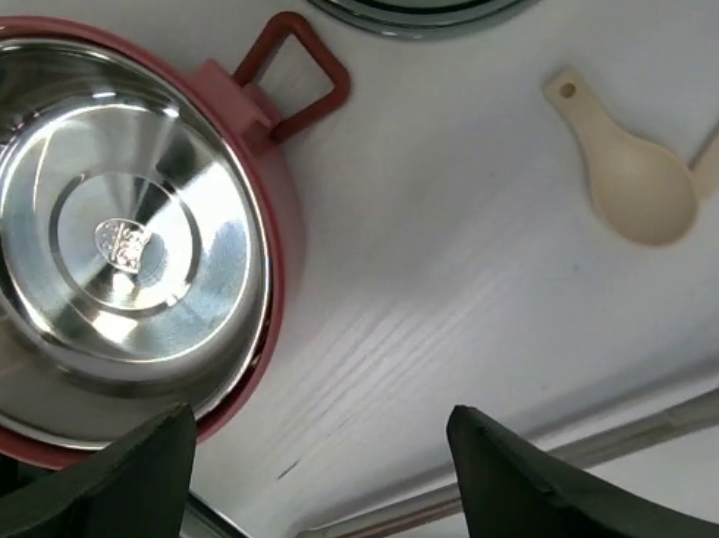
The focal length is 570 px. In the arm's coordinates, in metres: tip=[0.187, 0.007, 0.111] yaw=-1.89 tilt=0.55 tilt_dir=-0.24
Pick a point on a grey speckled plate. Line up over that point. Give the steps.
Grey speckled plate: at (408, 15)
Where the gripper would land: (341, 320)
Offset right in the picture: about 0.022 m
Offset up in the picture: about 0.114 m
Picture right, in the arm's axes = (cos(yaw), sin(yaw)) = (cos(-1.89), sin(-1.89)) = (-0.314, -0.949)
Picture up, in the arm's axes = (-sin(yaw), cos(yaw)) = (0.949, -0.314)
Move = offset right * picture right + offset up * picture up = 0.022 * (-0.314, -0.949) + 0.114 * (0.949, -0.314) = (0.101, -0.057) m
New position = tip + move = (0.187, 0.007) + (0.101, -0.057) = (0.288, -0.050) m
Length of the move = sqrt(0.101^2 + (-0.057)^2) = 0.116 m
Lined up to begin with (within 0.02 m)? 0.116 >= 0.02, so no
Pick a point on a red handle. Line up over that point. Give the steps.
Red handle: at (288, 22)
Where the gripper would land: (341, 320)
Offset right in the picture: about -0.021 m
Offset up in the picture: about 0.113 m
Picture right, in the arm's axes = (cos(yaw), sin(yaw)) = (cos(-1.89), sin(-1.89)) = (-0.314, -0.949)
Picture up, in the arm's axes = (-sin(yaw), cos(yaw)) = (0.949, -0.314)
Move = offset right * picture right + offset up * picture up = -0.021 * (-0.314, -0.949) + 0.113 * (0.949, -0.314) = (0.114, -0.016) m
New position = tip + move = (0.187, 0.007) + (0.114, -0.016) = (0.301, -0.009) m
Length of the move = sqrt(0.114^2 + (-0.016)^2) = 0.115 m
Lined up to begin with (within 0.02 m)? 0.115 >= 0.02, so no
